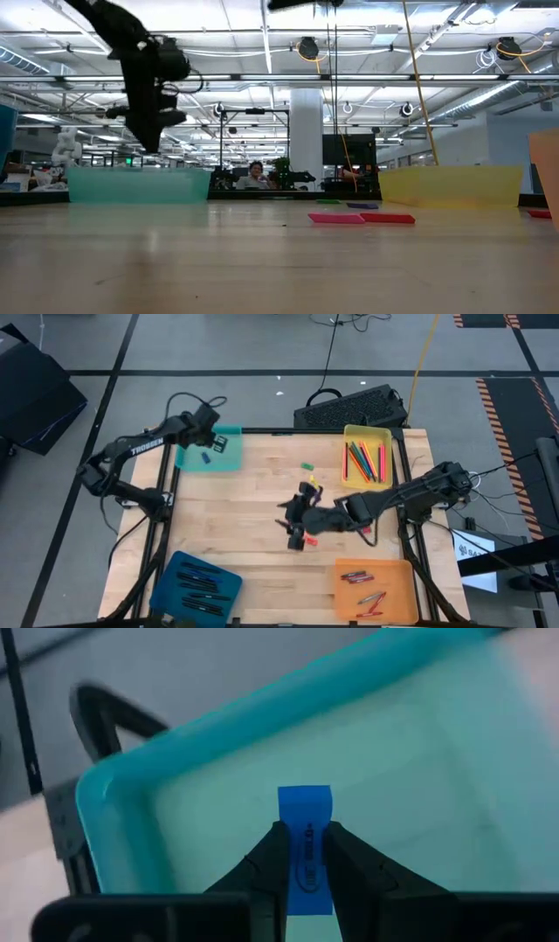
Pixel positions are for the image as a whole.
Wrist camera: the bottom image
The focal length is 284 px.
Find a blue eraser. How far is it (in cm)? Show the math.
Location: (305, 813)
Edges: (304, 786), (308, 914)
Apparent size = √((308 − 304)² + (914 − 786)²) = 128 px
Real size ≈ 4.7 cm
Distance = focal length × real size / apparent size = 284 × 4.7 / 128 = 10.4 cm
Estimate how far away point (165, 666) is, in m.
1.255
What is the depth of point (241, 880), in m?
0.063
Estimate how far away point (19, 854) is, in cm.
26.0
